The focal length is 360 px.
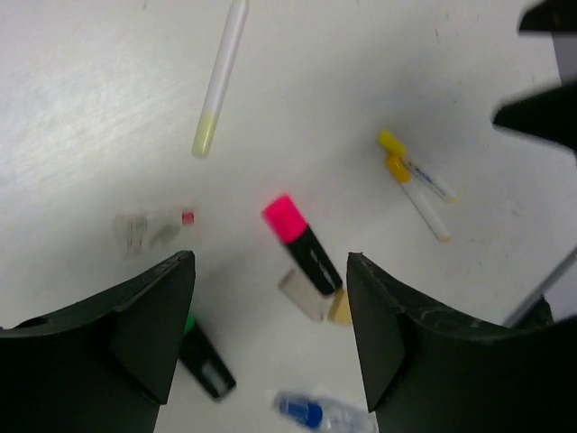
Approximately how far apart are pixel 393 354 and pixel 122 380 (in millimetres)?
66

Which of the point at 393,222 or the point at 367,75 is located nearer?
the point at 367,75

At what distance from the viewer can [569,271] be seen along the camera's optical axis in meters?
0.517

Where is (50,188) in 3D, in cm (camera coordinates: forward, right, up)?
(23.0, -15.2, 2.0)

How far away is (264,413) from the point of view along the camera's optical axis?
1.060ft

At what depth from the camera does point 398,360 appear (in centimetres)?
8.1

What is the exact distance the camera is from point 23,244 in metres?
0.227

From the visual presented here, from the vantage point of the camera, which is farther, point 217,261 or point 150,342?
point 217,261

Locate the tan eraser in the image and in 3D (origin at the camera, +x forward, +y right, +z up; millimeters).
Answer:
(342, 308), at (332, 57, -83)

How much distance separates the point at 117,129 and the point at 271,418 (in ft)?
0.922

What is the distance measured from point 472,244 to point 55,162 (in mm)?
427

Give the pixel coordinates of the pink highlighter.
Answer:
[302, 244]

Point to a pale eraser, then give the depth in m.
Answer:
(302, 294), 0.312 m

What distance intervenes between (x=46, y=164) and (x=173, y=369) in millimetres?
179

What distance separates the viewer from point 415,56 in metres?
0.347

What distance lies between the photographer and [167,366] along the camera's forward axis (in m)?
0.116

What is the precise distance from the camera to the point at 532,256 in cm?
47.6

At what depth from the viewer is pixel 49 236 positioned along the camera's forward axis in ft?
0.763

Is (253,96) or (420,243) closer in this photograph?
(253,96)

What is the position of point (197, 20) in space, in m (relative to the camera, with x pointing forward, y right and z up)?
(0.256, -0.061, 0.146)
